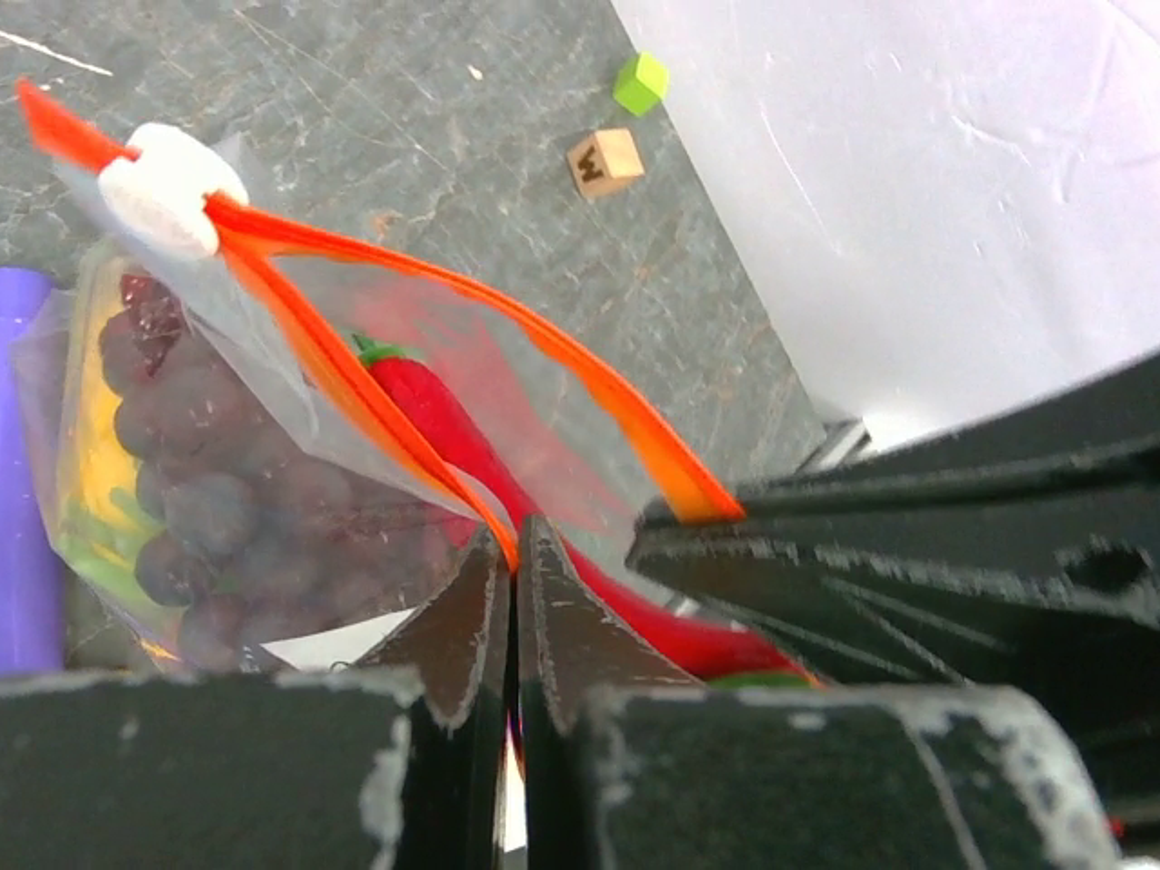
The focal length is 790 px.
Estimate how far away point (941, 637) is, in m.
0.14
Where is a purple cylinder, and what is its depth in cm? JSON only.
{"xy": [4, 633], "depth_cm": 25.5}
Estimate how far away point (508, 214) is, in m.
0.45
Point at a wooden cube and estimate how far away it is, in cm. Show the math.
Position in the image: (602, 158)
Opposite edges: (574, 173), (637, 150)
Span in pixels = √((637 - 574)² + (173 - 150)²) = 67 px
Physical span ≈ 4.0 cm
Distance = focal length · physical span / span in pixels = 790 · 4.0 / 67 = 47.2 cm
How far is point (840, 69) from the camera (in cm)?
50.4
